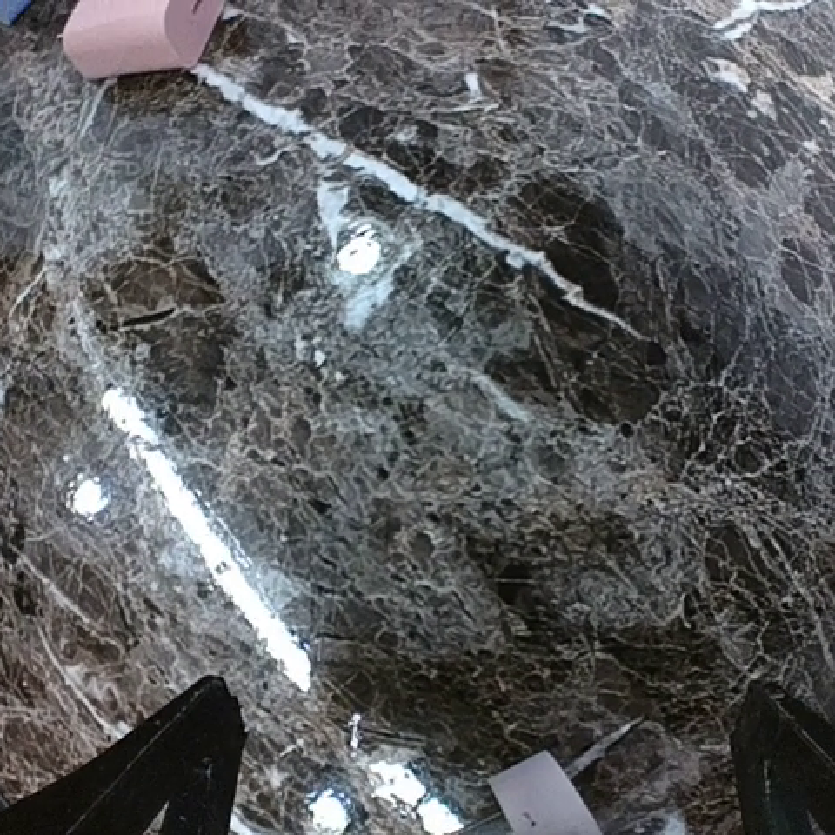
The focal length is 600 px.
The three-part move needed to put the fingertips on the pink plug block @ x=112, y=35 is 11.6 cm left, 13.7 cm up and 10.6 cm forward.
